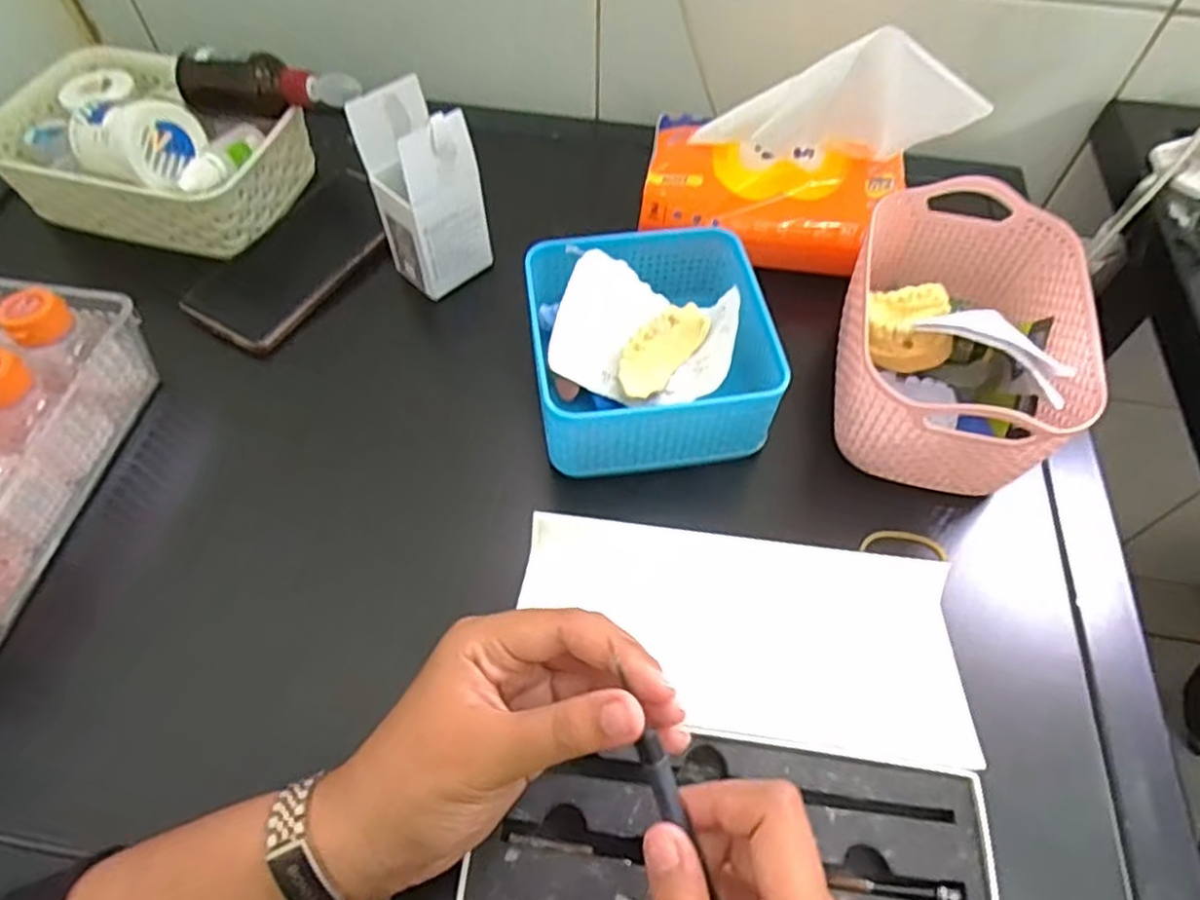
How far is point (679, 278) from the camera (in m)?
0.385
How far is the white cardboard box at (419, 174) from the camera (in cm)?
45.1
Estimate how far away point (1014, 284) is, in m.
0.372
